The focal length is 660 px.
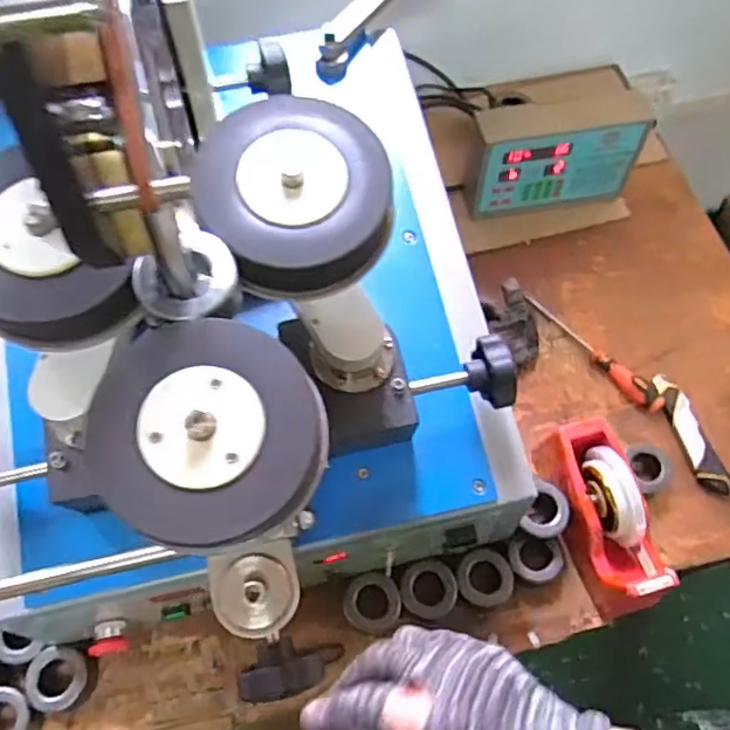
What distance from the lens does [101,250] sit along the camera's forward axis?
35.3cm

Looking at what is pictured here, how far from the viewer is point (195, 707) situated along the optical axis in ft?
2.288

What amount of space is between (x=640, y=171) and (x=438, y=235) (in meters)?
0.453

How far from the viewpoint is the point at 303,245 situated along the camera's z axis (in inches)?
17.38

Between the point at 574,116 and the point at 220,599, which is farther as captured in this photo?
the point at 574,116

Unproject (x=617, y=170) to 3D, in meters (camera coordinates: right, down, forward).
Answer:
(0.348, -0.269, 0.912)

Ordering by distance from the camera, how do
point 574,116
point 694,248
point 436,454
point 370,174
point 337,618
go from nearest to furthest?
point 370,174
point 436,454
point 337,618
point 574,116
point 694,248

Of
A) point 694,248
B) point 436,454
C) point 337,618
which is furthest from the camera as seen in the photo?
point 694,248

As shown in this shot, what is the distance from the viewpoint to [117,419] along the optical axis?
1.257ft

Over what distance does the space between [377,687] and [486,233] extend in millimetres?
719

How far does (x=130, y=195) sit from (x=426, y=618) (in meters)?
0.545

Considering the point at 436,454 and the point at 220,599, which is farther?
the point at 436,454

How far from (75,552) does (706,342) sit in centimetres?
78.6

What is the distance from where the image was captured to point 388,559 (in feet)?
2.118

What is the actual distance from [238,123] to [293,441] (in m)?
0.220

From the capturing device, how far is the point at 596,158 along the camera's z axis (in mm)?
893

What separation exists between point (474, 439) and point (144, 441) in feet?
1.102

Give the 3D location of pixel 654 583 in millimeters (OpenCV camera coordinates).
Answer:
(288, 217, 658)

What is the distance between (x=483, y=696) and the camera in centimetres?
33.1

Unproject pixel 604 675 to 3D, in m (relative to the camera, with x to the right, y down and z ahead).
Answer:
(0.465, 0.604, 1.287)

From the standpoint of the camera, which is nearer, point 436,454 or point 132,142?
point 132,142

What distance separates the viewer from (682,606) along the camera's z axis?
4.348 ft

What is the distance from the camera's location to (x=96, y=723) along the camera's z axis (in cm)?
68.7
